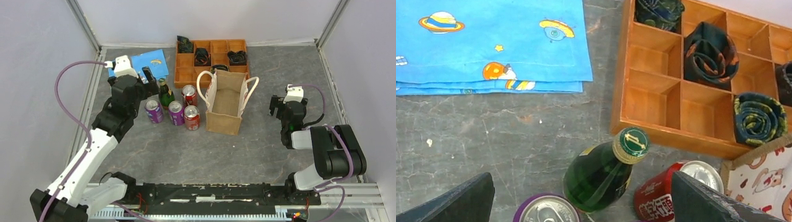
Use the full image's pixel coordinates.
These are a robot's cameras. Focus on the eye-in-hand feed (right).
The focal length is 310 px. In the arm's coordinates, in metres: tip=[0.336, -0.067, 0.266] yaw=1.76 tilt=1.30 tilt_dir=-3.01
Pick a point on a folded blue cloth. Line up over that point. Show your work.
Folded blue cloth: at (487, 37)
Going straight down, the gripper lands at: (547, 221)
Offset right in the picture ≈ -0.090 m
Offset up in the picture ≈ 0.271 m
Picture right, in the arm's axes = (cos(yaw), sin(yaw)) = (cos(1.76), sin(1.76)) = (-0.188, 0.982)
Picture up, in the arm's axes = (-sin(yaw), cos(yaw)) = (-0.982, -0.188)
Move = offset right · picture right + offset up · picture up = -0.090 · (-0.188, 0.982) + 0.271 · (-0.982, -0.188) = (-0.249, -0.139) m
New position = tip + move = (0.336, -0.067) + (-0.249, -0.139) = (0.087, -0.206) m
Distance to move = √((-0.249)² + (-0.139)²) = 0.285 m
Lined up before moving (within 0.02 m)? 0.285 ≥ 0.02, so no
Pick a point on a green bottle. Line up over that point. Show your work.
Green bottle: at (601, 175)
Going straight down, the gripper lands at: (547, 221)
Offset right in the picture ≈ 0.044 m
Offset up in the picture ≈ 0.039 m
Picture right, in the arm's axes = (cos(yaw), sin(yaw)) = (cos(1.76), sin(1.76)) = (-0.188, 0.982)
Picture up, in the arm's axes = (-sin(yaw), cos(yaw)) = (-0.982, -0.188)
Move = offset right · picture right + offset up · picture up = 0.044 · (-0.188, 0.982) + 0.039 · (-0.982, -0.188) = (-0.047, 0.036) m
New position = tip + move = (0.336, -0.067) + (-0.047, 0.036) = (0.289, -0.031) m
Distance to move = √((-0.047)² + 0.036²) = 0.059 m
Lined up before moving (within 0.02 m)? 0.059 ≥ 0.02, so no
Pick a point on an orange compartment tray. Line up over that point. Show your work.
Orange compartment tray: at (643, 102)
Going straight down, the gripper lands at: (547, 221)
Offset right in the picture ≈ 0.148 m
Offset up in the picture ≈ 0.199 m
Picture right, in the arm's axes = (cos(yaw), sin(yaw)) = (cos(1.76), sin(1.76)) = (-0.188, 0.982)
Picture up, in the arm's axes = (-sin(yaw), cos(yaw)) = (-0.982, -0.188)
Move = offset right · picture right + offset up · picture up = 0.148 · (-0.188, 0.982) + 0.199 · (-0.982, -0.188) = (-0.223, 0.108) m
New position = tip + move = (0.336, -0.067) + (-0.223, 0.108) = (0.113, 0.041) m
Distance to move = √((-0.223)² + 0.108²) = 0.248 m
Lined up before moving (within 0.02 m)? 0.248 ≥ 0.02, so no
